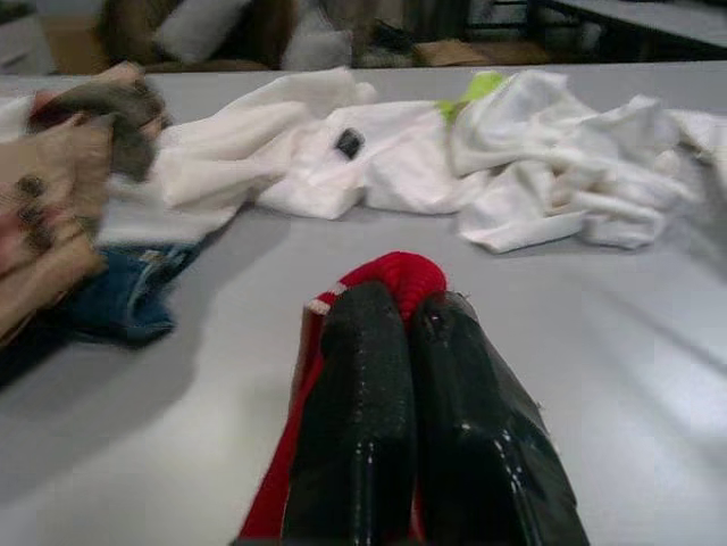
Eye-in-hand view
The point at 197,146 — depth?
348 millimetres

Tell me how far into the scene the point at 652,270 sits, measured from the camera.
301 millimetres

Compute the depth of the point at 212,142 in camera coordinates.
360 millimetres

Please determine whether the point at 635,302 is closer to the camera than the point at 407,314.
no

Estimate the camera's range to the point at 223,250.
314 millimetres

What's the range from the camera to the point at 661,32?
920 millimetres

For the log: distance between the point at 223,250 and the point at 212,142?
102 millimetres

